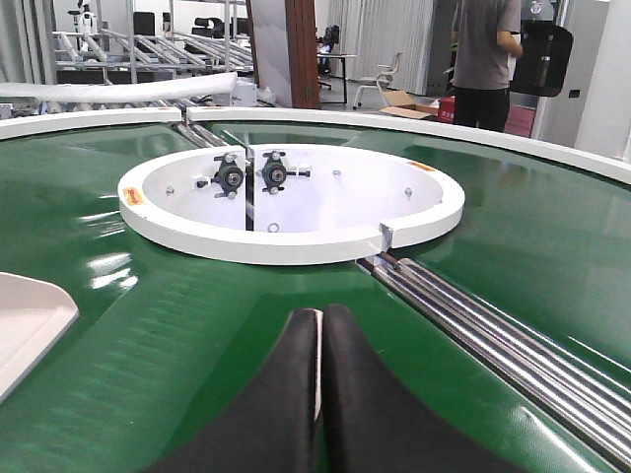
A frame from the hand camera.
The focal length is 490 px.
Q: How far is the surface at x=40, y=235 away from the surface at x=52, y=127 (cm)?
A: 70.2 cm or so.
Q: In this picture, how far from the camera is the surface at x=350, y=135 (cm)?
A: Close to 154.4 cm.
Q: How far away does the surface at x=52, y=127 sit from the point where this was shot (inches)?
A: I'd estimate 51.6 in.
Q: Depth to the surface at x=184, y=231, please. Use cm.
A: 68.4 cm, roughly.
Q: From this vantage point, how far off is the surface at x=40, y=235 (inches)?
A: The surface at x=40, y=235 sits about 28.8 in away.
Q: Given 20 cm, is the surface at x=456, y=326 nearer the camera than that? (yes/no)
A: no
